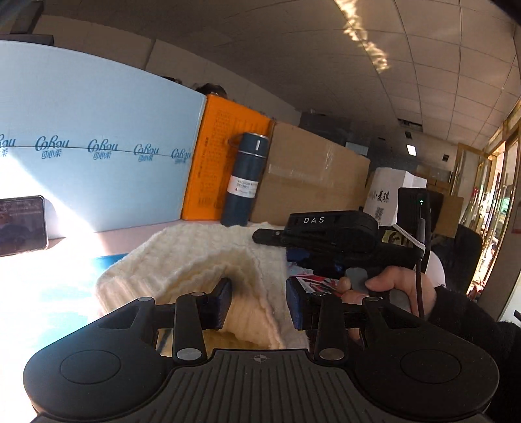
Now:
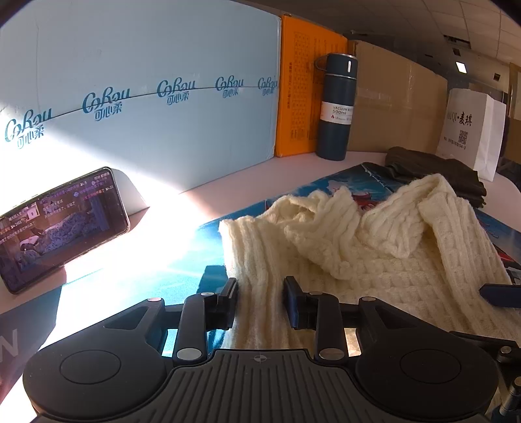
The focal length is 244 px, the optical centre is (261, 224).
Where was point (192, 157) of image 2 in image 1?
[105, 205]
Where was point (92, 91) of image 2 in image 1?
[44, 135]
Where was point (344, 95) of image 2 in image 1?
[250, 171]
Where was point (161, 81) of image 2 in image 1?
[93, 139]
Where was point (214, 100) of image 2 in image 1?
[131, 162]
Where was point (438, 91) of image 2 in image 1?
[357, 171]
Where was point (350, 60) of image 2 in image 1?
[260, 140]
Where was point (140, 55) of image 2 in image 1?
[82, 115]
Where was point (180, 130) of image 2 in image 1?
[99, 182]
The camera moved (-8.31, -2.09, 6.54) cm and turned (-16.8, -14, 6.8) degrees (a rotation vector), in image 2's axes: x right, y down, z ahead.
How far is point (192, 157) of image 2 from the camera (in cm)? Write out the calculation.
In image 1: (105, 205)
Lens distortion: too large to triangulate
Depth by eye: about 30.3 cm
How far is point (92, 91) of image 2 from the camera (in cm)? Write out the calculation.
In image 1: (44, 135)
Lens distortion: too large to triangulate
Depth by eye: about 16.6 cm
